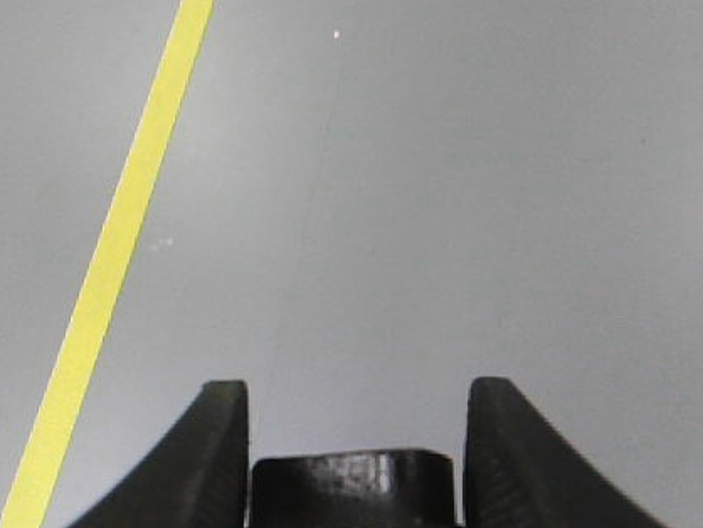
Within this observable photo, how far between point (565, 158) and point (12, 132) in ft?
2.796

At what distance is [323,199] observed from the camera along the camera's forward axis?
1.231 m

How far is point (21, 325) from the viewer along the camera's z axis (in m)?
1.171

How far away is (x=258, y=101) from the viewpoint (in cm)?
130.4

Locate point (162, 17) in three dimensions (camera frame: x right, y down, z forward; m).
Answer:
(-0.313, -0.410, 1.372)

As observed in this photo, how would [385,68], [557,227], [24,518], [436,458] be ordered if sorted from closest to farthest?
[436,458], [24,518], [557,227], [385,68]

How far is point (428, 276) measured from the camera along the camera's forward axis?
3.863 ft

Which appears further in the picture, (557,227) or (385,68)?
(385,68)

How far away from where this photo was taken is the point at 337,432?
1.099 meters

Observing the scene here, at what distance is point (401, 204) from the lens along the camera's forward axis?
1223 mm

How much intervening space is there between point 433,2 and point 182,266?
60.3cm

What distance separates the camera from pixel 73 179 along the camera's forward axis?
1.258m

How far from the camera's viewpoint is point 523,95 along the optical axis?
1.289 m

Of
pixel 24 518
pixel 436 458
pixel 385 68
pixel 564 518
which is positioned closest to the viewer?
pixel 564 518

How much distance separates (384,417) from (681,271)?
1.530ft

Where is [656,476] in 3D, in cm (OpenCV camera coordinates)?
(38.8, 27.0, 106.7)

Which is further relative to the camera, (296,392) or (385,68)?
(385,68)

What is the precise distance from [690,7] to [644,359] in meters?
0.610

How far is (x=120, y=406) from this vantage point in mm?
1125

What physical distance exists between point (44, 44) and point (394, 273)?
0.699 metres

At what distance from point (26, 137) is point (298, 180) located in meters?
0.433

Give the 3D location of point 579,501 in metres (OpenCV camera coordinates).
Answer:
(0.023, 0.024, 0.084)

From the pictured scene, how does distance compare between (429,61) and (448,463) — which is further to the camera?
(429,61)
